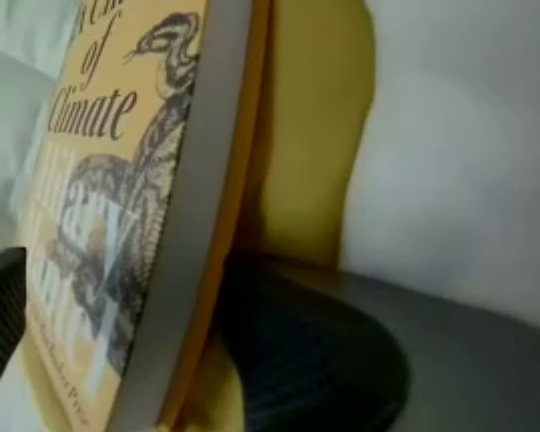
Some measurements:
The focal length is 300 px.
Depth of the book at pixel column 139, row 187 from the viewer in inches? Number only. 3.2
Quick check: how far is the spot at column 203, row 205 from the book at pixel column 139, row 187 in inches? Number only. 0.8
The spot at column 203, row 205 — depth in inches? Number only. 3.3
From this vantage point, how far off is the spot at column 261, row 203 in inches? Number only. 4.1
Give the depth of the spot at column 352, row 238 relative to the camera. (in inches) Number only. 3.8
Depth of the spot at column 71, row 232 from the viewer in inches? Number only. 3.9
